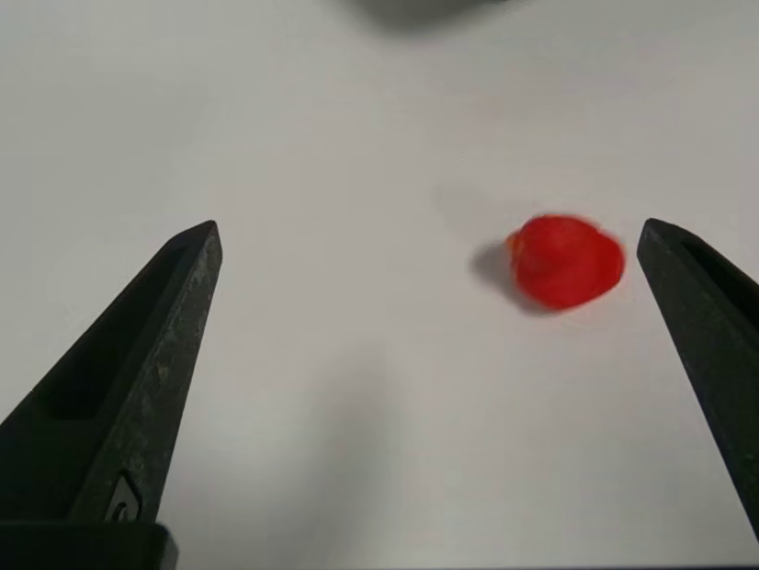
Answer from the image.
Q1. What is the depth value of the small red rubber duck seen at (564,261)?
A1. 26.5 centimetres

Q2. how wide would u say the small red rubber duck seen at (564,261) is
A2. 5.0 centimetres

